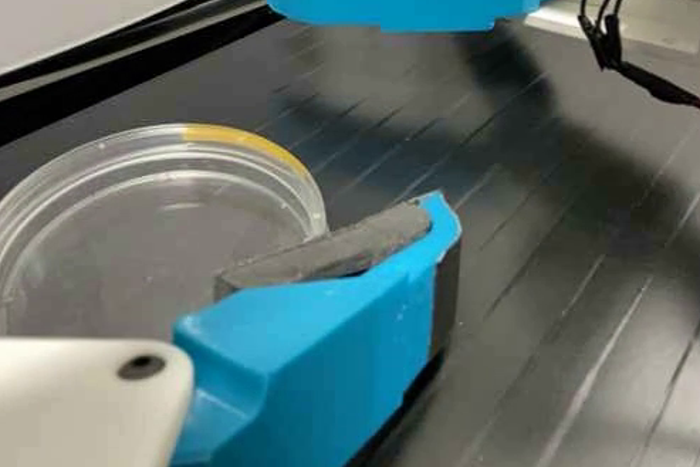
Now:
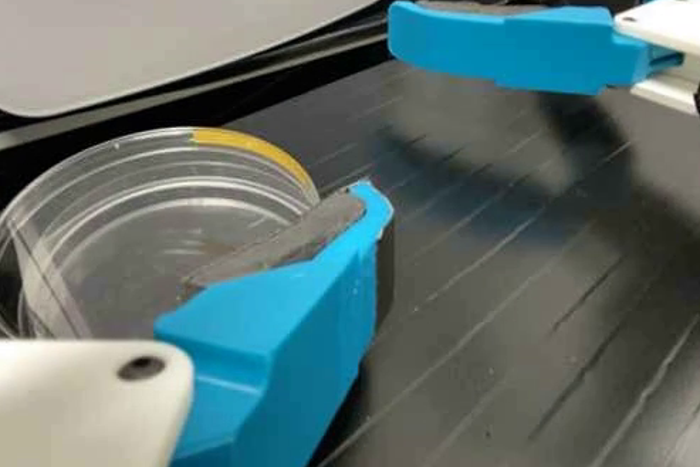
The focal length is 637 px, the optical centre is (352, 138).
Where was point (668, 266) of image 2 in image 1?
[572, 205]
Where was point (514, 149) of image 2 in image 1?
[414, 99]
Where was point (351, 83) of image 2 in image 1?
[240, 47]
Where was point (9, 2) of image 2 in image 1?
out of view
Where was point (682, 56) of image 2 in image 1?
out of view
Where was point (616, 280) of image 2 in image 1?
[515, 227]
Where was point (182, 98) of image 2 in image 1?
[49, 84]
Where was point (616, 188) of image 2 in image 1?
[522, 127]
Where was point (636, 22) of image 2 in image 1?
out of view
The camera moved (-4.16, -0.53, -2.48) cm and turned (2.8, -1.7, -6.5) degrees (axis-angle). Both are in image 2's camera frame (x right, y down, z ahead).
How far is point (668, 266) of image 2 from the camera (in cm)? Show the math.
In image 1: (572, 205)
Lens distortion: small
Corrected for the turn = (572, 205) rotated by (-2.8, 1.7, 6.5) degrees = (584, 264)
Shift in x = 584 - 668 = -84 px
Pixels from centre = 584 - 352 = 232 px
Depth = (focal length * move right - pixels from centre * move ahead) / shift = (637 * (-4.16) - 232 * (-2.48)) / (-84) = (-2649.92 - (-575.36)) / (-84) = -2074.56 / (-84) = 24.7 cm
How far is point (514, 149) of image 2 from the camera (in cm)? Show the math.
In image 1: (414, 99)
Lens distortion: small
Corrected for the turn = (414, 99) rotated by (-2.8, 1.7, 6.5) degrees = (435, 138)
Shift in x = 435 - 514 = -79 px
Pixels from centre = 435 - 352 = 83 px
Depth = (focal length * move right - pixels from centre * move ahead) / shift = (637 * (-4.16) - 83 * (-2.48)) / (-79) = (-2649.92 - (-205.84)) / (-79) = -2444.08 / (-79) = 30.9 cm
